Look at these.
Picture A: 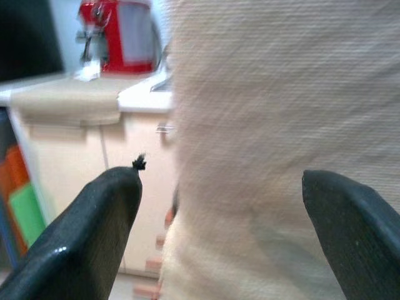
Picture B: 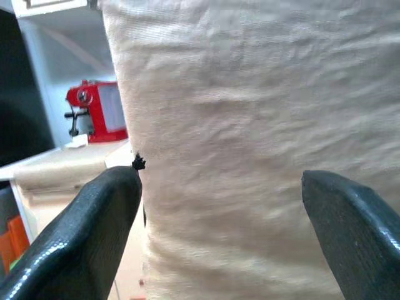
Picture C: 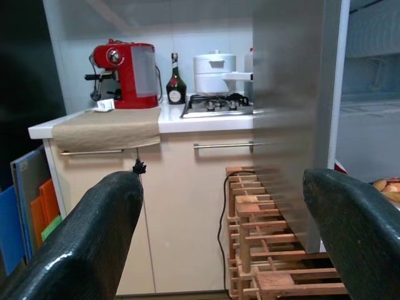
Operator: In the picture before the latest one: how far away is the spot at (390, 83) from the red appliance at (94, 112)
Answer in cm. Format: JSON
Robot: {"estimate_cm": 110.9}
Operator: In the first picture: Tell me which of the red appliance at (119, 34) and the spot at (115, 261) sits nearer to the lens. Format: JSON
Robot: {"estimate": "spot at (115, 261)"}
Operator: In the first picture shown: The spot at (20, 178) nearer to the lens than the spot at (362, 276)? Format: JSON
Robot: {"estimate": false}
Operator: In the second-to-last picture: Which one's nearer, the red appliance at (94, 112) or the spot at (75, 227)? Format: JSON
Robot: {"estimate": "spot at (75, 227)"}
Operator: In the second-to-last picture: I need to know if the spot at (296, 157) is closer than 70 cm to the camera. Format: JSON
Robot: {"estimate": true}
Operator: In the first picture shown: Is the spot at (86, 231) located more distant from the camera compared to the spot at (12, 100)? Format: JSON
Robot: {"estimate": false}
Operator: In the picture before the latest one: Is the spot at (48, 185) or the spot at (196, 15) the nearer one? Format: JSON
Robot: {"estimate": "spot at (196, 15)"}
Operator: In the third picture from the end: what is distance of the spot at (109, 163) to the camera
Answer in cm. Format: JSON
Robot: {"estimate_cm": 79.7}
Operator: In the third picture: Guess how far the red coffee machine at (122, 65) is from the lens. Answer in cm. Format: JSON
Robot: {"estimate_cm": 107.0}
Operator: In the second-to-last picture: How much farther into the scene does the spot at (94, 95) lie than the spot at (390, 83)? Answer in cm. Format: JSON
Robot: {"estimate_cm": 84.5}
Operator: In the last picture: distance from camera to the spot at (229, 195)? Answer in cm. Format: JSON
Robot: {"estimate_cm": 87.0}
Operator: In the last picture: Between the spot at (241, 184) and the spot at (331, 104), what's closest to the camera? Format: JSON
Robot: {"estimate": "spot at (331, 104)"}
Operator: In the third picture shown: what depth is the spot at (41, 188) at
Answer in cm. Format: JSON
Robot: {"estimate_cm": 84.5}
